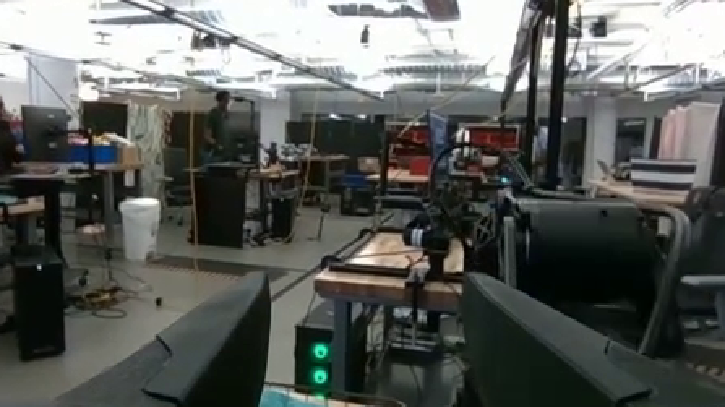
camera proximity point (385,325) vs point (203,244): point (385,325)
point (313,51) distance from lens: 591 centimetres
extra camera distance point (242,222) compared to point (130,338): 240 centimetres
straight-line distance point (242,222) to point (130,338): 251 centimetres
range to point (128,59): 572 centimetres
